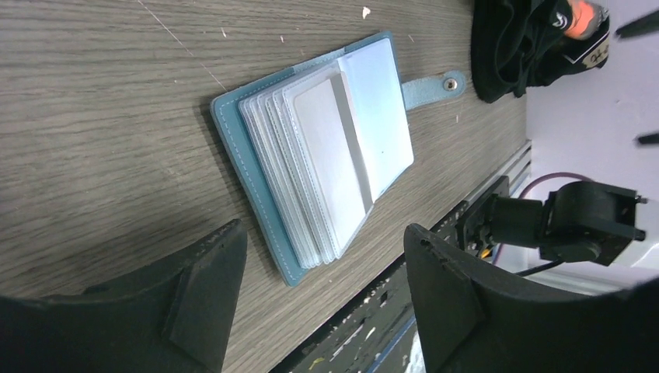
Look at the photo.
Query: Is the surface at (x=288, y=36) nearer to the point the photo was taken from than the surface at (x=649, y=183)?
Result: yes
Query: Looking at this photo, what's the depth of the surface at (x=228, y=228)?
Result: around 5.1 in
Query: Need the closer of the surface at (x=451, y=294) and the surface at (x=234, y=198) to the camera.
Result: the surface at (x=451, y=294)
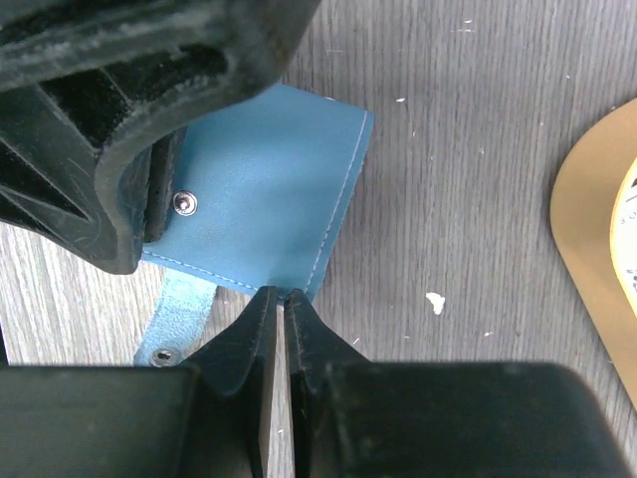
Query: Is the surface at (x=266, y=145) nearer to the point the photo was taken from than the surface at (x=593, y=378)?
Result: yes
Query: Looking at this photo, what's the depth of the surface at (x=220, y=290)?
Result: around 7.0 in
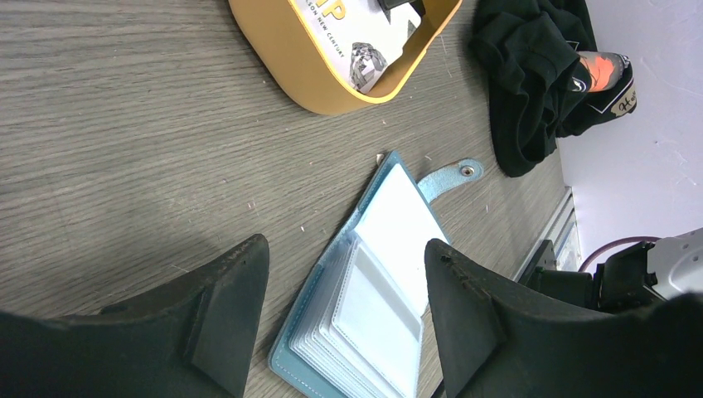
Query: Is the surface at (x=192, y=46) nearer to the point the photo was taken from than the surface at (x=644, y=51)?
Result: yes
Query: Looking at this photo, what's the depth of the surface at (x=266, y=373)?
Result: around 6.8 in
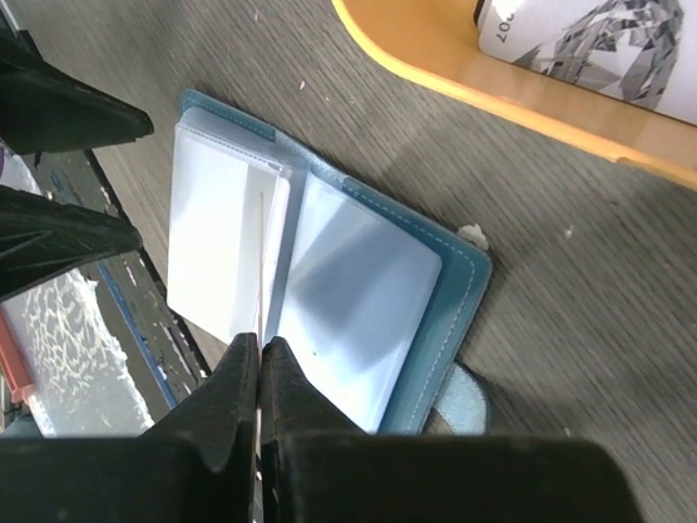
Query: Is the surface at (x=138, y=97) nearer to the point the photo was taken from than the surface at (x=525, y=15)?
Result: no
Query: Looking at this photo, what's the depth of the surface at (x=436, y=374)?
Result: around 7.0 in
